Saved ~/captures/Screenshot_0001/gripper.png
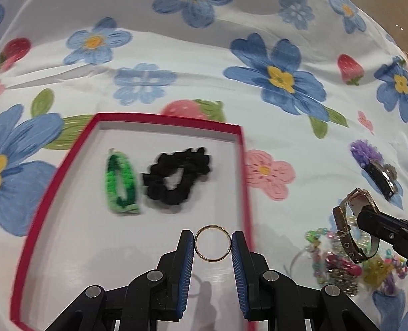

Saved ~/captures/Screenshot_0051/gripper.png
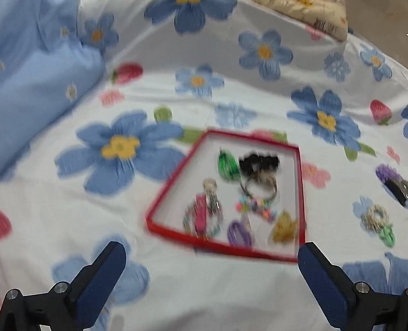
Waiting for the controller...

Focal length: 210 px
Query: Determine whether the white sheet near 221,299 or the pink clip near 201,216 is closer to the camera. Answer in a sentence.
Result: The white sheet is closest.
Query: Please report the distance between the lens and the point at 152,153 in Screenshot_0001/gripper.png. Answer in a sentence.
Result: Its depth is about 0.259 metres.
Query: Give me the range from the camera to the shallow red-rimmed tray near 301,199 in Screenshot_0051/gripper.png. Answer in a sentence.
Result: Its depth is about 0.299 metres.
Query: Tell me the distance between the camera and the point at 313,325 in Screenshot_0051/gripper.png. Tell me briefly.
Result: About 0.145 metres from the camera.
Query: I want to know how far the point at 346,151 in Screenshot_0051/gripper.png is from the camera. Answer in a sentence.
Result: Its depth is about 0.461 metres.
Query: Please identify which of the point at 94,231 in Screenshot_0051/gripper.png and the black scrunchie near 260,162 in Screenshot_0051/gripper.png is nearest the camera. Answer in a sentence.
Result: That would be the point at 94,231 in Screenshot_0051/gripper.png.
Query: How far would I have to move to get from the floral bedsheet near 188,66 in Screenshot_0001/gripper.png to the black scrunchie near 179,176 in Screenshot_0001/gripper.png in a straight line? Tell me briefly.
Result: Roughly 0.253 metres in a straight line.
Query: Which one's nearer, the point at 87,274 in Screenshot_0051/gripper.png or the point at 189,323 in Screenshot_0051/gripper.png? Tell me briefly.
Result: The point at 87,274 in Screenshot_0051/gripper.png, it seems.
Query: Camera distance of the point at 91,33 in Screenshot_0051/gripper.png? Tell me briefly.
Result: 0.542 metres from the camera.
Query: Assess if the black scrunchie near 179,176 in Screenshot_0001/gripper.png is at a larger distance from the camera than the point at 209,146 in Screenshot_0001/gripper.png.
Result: no
